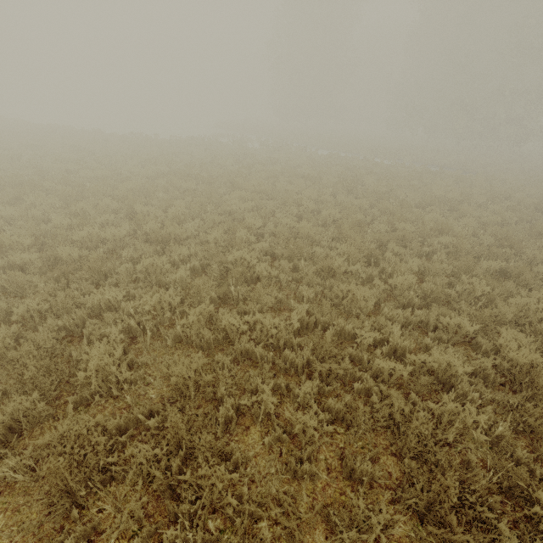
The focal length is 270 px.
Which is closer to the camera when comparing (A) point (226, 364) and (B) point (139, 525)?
(B) point (139, 525)

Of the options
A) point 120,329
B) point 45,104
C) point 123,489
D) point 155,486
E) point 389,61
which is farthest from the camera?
point 45,104

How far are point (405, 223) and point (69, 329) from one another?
9.49 metres

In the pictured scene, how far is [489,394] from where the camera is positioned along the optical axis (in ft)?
13.0

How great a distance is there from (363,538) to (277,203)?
32.8 feet

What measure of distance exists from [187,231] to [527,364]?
7637 mm

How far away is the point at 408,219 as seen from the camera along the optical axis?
9930mm

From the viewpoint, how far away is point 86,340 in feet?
13.9

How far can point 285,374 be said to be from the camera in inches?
167

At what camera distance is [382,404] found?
3557 mm

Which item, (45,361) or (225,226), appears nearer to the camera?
(45,361)

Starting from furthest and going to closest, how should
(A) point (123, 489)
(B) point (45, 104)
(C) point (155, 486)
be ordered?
(B) point (45, 104) → (A) point (123, 489) → (C) point (155, 486)

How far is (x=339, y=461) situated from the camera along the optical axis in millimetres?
3244

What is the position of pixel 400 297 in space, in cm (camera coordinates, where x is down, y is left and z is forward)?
(54, -270, 570)

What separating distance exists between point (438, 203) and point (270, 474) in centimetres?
1217

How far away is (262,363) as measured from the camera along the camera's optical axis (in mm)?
4305

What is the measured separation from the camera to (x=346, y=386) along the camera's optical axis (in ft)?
13.4

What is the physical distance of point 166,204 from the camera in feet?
30.6

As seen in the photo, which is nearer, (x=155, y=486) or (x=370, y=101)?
(x=155, y=486)

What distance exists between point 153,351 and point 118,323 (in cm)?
75

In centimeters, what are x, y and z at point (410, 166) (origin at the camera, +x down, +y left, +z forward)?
(-741, -981, 1920)

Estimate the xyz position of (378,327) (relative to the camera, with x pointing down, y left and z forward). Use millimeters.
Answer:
(1046, -2020, 5109)
